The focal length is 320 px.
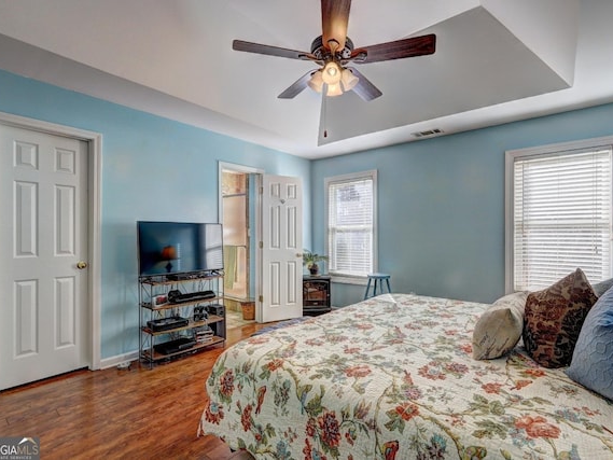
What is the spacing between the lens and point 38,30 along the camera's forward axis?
2105 millimetres

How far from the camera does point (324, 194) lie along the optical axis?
518 centimetres

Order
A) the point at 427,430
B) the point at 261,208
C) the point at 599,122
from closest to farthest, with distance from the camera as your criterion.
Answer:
the point at 427,430
the point at 599,122
the point at 261,208

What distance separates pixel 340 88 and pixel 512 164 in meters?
2.28

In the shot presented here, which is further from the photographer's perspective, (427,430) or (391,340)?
(391,340)

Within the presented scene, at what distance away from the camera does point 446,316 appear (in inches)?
83.7

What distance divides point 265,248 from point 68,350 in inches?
92.4

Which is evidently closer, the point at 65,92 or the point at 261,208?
the point at 65,92

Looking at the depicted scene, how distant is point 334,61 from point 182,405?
8.54 feet

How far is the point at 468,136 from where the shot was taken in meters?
3.76

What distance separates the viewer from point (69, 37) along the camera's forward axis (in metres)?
2.21

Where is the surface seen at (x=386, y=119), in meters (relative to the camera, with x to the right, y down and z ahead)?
(0.92, -1.28, 3.65)

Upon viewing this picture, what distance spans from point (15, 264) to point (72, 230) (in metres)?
0.47

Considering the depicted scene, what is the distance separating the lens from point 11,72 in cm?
251

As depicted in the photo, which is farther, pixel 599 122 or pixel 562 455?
pixel 599 122

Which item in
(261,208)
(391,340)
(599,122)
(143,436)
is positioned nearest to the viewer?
(391,340)

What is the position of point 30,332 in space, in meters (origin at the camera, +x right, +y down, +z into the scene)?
(-2.26, 0.84, 2.68)

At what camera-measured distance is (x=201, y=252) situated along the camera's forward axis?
349cm

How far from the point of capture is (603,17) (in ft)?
6.41

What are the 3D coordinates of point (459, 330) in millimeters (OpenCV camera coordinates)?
(885, 578, 1813)

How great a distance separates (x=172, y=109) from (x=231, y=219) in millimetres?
2534

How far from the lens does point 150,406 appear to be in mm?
2308

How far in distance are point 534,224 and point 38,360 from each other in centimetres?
486
